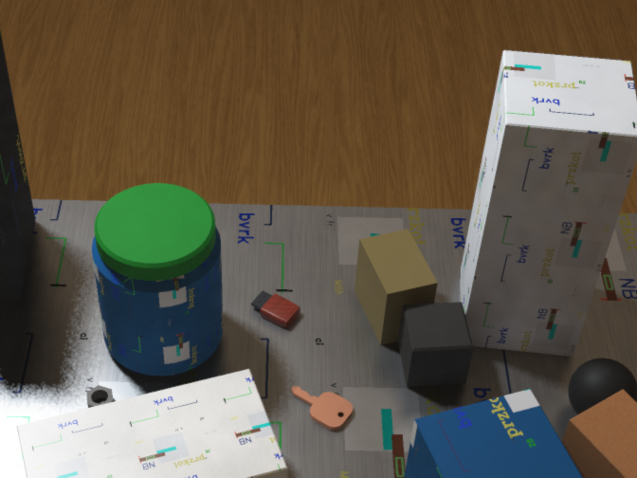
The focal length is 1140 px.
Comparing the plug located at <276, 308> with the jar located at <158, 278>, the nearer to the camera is the jar.
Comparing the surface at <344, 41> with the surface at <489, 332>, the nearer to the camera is the surface at <489, 332>.
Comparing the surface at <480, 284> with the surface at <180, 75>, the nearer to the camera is the surface at <480, 284>.
